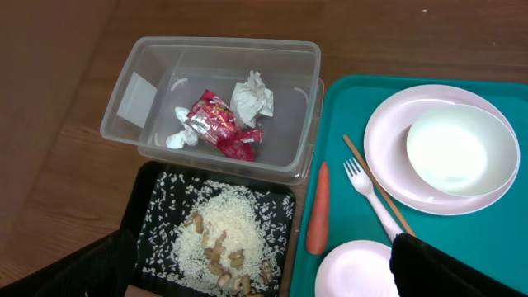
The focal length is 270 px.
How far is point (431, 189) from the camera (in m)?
0.363
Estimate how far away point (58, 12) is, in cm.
55.1
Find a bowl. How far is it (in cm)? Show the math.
Position in the image: (458, 148)
Edges: (444, 192), (478, 108)
Size in pixels = √((478 − 444)² + (192 − 108)²) = 91 px
Actual size ≈ 11.6 cm
Depth = focal length × actual size / size in pixels = 270 × 11.6 / 91 = 34.4 cm
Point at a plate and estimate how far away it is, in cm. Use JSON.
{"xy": [387, 140], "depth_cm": 39.4}
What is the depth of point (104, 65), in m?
0.598
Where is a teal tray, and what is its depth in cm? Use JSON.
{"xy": [340, 108], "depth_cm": 43.1}
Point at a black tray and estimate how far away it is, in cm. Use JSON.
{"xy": [153, 216], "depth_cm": 45.4}
